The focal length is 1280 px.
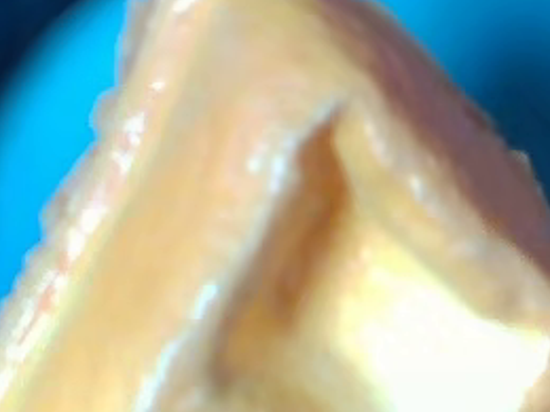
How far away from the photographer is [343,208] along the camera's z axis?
0.279 feet

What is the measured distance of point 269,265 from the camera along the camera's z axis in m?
0.083

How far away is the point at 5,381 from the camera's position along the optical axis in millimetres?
86

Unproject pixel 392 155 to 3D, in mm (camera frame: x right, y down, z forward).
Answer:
(7, -3, 83)

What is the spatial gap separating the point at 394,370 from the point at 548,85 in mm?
97

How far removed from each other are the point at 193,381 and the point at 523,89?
0.105 m

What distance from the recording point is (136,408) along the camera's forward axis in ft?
0.261

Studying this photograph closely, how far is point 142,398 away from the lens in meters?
0.080

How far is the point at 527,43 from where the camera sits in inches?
6.82

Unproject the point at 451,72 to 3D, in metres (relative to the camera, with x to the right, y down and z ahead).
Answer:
(0.023, -0.018, 0.175)

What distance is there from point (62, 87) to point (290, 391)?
10.4 cm

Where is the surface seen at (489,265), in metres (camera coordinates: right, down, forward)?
(0.014, 0.004, 0.083)

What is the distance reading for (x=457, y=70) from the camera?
0.574 feet

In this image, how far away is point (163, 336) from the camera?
0.081 metres

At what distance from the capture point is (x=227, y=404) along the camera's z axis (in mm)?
80
